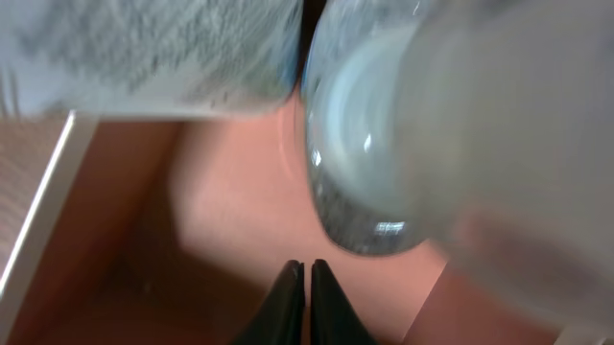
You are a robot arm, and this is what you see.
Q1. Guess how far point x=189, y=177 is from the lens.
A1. 7 in

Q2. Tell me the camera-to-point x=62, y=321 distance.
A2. 6 in

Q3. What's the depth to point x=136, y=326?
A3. 7 in

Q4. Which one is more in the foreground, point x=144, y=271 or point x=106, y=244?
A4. point x=106, y=244

